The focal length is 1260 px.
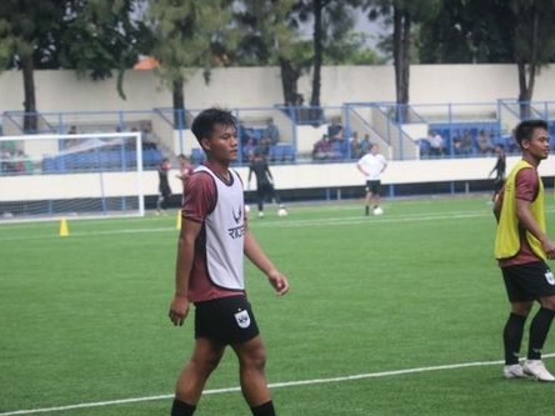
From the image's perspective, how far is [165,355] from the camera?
12.0m

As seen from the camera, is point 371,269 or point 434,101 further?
point 434,101

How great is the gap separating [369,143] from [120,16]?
428 inches

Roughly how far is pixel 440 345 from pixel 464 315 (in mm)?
2133

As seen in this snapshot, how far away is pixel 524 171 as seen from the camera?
10329 mm

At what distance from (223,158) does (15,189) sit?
33199 mm

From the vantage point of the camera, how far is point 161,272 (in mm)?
20351

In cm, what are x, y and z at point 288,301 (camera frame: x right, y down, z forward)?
(14, 120, 1613)

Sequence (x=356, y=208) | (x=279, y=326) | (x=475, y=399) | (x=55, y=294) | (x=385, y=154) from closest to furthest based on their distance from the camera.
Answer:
(x=475, y=399) < (x=279, y=326) < (x=55, y=294) < (x=356, y=208) < (x=385, y=154)

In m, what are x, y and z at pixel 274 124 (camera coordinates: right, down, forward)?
(-0.12, -3.30, 49.56)

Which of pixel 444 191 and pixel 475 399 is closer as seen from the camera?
pixel 475 399

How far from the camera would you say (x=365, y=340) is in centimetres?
1252

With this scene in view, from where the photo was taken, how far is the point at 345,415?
29.3 feet

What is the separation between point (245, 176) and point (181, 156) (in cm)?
718

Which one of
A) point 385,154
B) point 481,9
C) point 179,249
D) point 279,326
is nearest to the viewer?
point 179,249

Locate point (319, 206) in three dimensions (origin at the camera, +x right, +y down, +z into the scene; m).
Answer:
(1.45, -0.04, 43.40)

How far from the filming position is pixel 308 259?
72.6ft

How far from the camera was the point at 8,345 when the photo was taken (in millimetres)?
12845

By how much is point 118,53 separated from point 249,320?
43066 mm

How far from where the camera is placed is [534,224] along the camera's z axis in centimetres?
1013

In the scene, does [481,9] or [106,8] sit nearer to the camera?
[106,8]

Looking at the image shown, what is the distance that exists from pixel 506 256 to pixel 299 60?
42440 millimetres

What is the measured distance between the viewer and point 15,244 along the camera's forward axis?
90.5ft
